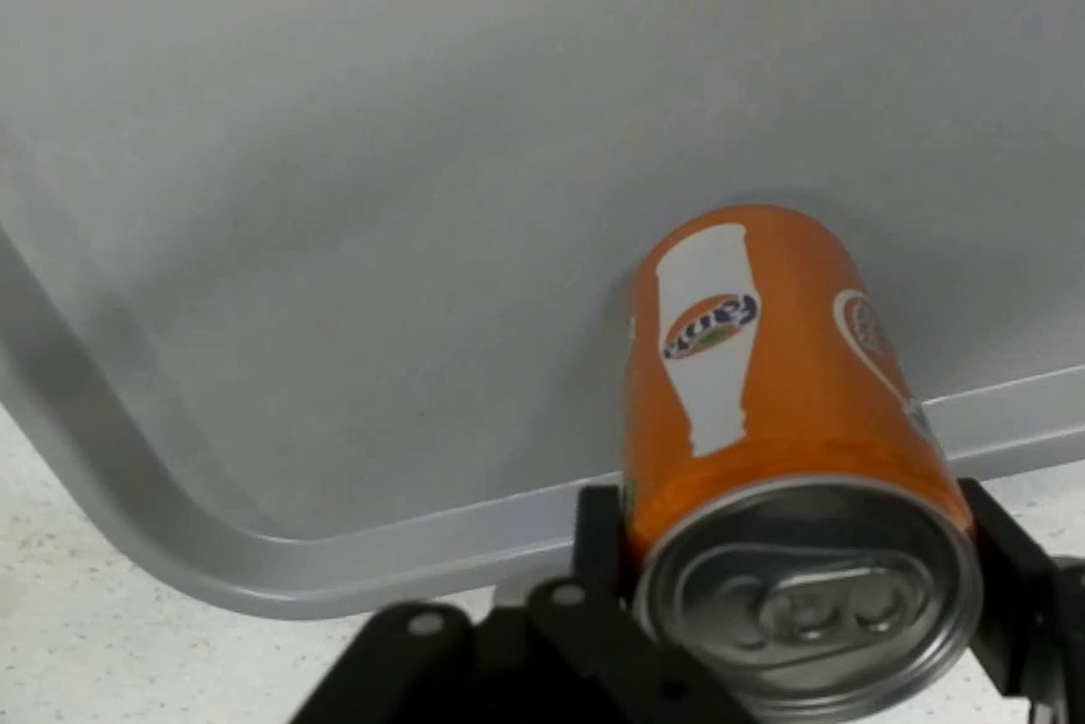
- please estimate depth for the can
Measure in inches. Number only.
= 5.6
- Would a ruler show the can as wider than 4.6 inches?
= no
